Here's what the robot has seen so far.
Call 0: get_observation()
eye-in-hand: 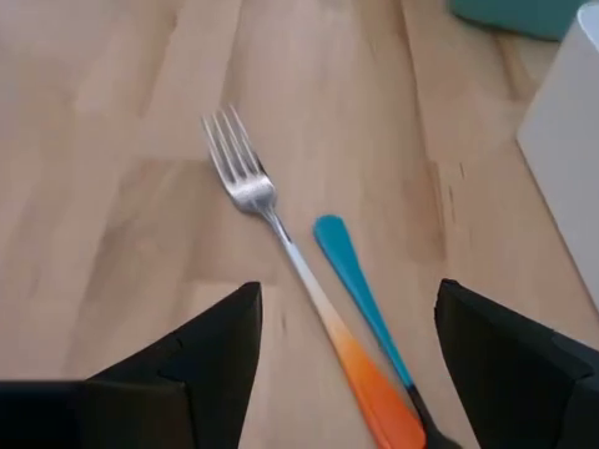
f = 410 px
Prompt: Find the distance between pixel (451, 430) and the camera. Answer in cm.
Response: 17 centimeters

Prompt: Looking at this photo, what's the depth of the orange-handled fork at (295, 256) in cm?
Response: 21 centimeters

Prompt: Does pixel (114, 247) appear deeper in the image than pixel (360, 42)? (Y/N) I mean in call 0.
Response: N

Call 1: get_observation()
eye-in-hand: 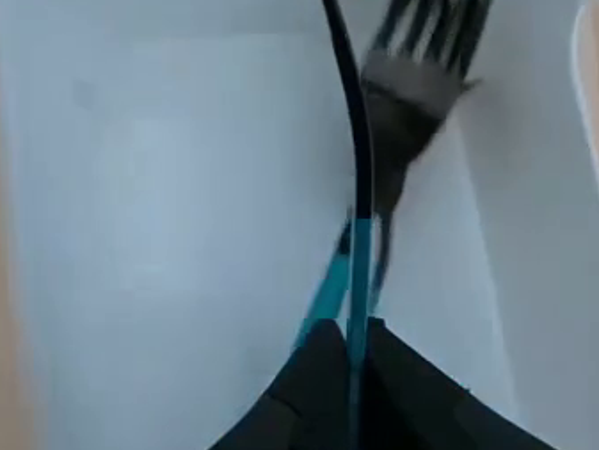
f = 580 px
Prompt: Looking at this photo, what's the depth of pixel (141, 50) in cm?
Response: 19 centimeters

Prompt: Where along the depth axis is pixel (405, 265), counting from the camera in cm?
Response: 19 centimeters

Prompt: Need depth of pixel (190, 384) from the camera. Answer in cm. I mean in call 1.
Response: 17 centimeters

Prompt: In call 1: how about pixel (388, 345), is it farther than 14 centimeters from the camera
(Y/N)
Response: N

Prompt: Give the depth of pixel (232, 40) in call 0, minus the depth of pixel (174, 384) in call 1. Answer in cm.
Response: 14 centimeters

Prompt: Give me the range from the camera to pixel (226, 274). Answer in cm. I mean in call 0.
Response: 21 centimeters

